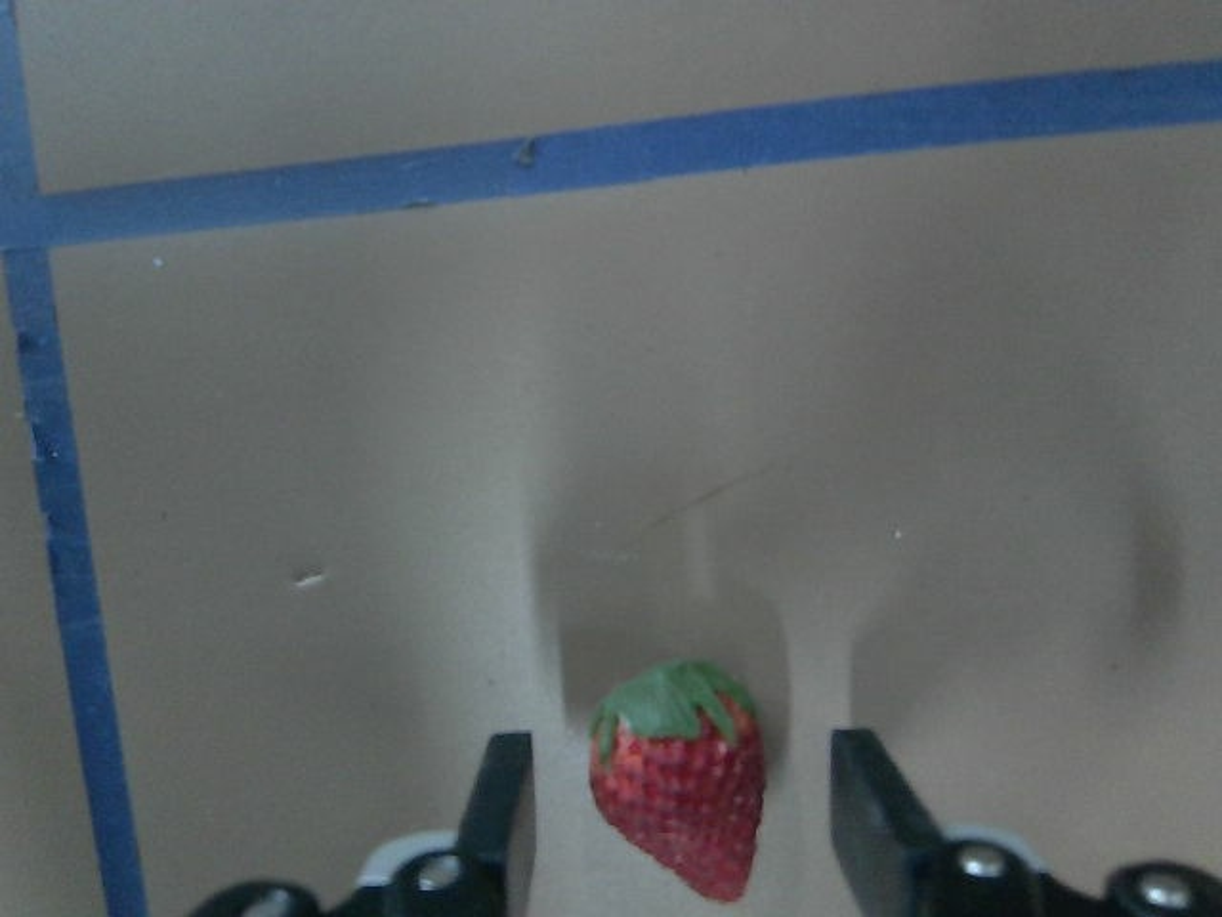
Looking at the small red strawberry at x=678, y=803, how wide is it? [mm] It measures about 31 millimetres.
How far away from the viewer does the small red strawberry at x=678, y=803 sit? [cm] Around 14.4 centimetres.
